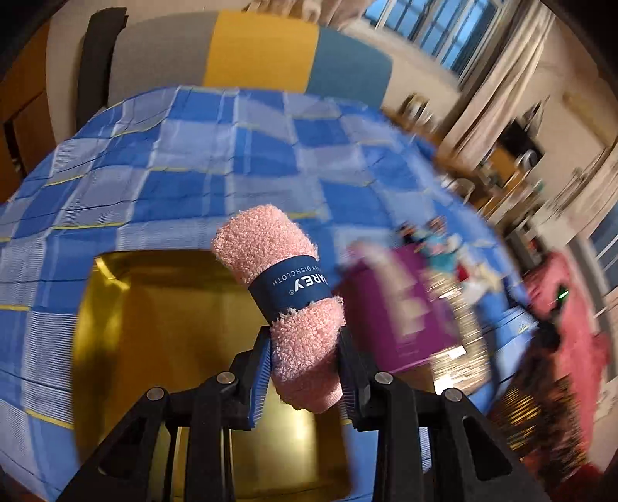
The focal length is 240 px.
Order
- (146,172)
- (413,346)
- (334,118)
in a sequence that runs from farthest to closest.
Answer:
1. (334,118)
2. (146,172)
3. (413,346)

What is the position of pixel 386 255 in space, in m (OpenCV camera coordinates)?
(0.067, -0.012, 0.183)

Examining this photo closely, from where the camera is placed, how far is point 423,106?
1.08 metres

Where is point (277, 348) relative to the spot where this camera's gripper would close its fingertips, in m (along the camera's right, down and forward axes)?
(-0.011, 0.001, -0.025)

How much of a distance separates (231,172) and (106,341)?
0.38 m

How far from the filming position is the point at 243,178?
397 mm

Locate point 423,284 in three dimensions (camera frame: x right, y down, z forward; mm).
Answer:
(96, 11, 171)

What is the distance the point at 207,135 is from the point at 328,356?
530mm

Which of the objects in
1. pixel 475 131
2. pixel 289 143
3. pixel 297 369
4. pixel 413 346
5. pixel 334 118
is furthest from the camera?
pixel 475 131

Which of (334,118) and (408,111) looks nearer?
(334,118)

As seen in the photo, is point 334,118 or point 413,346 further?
point 334,118

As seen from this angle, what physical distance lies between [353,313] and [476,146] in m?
1.83

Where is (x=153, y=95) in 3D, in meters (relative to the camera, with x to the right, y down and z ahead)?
(-0.400, -0.469, 0.411)

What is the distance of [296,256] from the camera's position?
12.2cm

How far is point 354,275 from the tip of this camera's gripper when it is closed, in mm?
93

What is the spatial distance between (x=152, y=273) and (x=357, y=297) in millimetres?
245

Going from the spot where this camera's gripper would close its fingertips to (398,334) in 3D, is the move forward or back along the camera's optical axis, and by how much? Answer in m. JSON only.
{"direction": "forward", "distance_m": 0.032}

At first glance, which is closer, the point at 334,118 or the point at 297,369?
the point at 297,369

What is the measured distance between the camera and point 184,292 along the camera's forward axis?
26.7cm

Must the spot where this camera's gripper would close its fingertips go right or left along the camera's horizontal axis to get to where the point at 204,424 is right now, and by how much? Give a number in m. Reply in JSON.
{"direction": "left", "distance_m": 0.027}

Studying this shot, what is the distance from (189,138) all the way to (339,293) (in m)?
0.46

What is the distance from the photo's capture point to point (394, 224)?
1.554 ft

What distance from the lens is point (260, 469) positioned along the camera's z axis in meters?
0.18

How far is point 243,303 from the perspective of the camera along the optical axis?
11.16 inches

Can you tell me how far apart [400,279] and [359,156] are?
0.52 m

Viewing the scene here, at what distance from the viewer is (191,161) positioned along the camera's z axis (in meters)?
0.41

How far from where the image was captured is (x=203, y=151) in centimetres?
43.3
